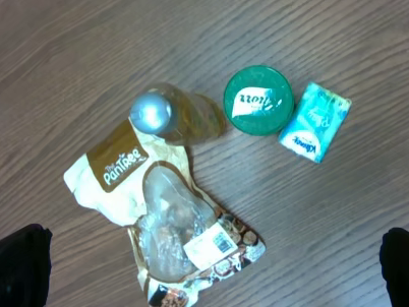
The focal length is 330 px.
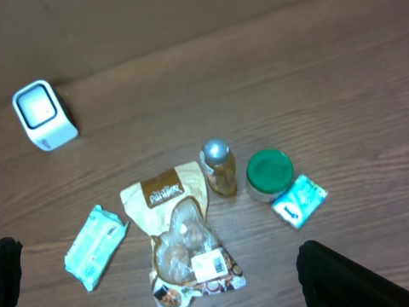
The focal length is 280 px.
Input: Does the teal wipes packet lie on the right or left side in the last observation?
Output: left
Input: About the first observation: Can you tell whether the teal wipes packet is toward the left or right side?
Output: right
